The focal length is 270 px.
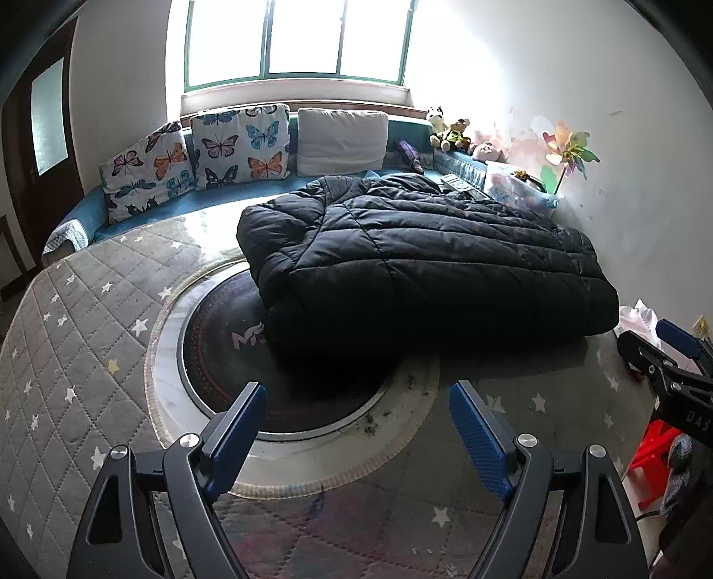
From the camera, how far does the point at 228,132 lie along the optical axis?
1398mm

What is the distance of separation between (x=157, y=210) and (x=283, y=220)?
5.554ft

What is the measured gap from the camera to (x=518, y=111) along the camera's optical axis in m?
1.418

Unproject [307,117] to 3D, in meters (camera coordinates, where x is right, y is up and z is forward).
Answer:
(-0.331, 1.252, 1.545)

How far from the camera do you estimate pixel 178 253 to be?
31.4 centimetres

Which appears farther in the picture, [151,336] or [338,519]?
[151,336]

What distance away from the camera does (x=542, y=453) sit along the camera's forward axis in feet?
0.189

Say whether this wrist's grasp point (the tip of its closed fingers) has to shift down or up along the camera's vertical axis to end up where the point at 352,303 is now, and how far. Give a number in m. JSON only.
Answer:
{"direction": "up", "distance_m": 0.033}

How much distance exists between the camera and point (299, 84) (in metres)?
2.065

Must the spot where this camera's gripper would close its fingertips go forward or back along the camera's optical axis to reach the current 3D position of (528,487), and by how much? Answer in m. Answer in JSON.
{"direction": "back", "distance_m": 0.084}

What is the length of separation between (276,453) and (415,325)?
0.440ft

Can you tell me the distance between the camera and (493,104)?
160.6cm

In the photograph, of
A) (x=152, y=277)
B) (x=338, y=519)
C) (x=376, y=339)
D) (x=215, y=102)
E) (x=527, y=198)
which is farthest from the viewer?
(x=215, y=102)

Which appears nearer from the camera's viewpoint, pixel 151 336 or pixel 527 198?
pixel 151 336

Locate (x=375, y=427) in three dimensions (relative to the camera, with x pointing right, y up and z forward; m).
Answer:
(0.014, -0.092, 0.181)

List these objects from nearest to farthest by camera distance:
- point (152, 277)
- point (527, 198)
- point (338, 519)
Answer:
point (338, 519) < point (152, 277) < point (527, 198)

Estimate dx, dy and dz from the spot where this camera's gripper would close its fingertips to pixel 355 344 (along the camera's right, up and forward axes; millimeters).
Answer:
(0, 3, 66)

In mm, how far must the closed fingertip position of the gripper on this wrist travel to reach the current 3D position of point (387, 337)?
71

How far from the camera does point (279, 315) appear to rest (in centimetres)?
18.3

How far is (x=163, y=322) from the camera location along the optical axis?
0.229 metres

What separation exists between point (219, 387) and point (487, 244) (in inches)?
10.29

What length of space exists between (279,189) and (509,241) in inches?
63.44

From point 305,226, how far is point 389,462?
19.3 centimetres

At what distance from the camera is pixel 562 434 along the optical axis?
0.175 meters

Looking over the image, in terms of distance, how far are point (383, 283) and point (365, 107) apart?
103.00 inches

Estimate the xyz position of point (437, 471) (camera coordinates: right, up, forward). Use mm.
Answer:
(57, -119, 157)

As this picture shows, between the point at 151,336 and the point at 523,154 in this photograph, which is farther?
the point at 523,154
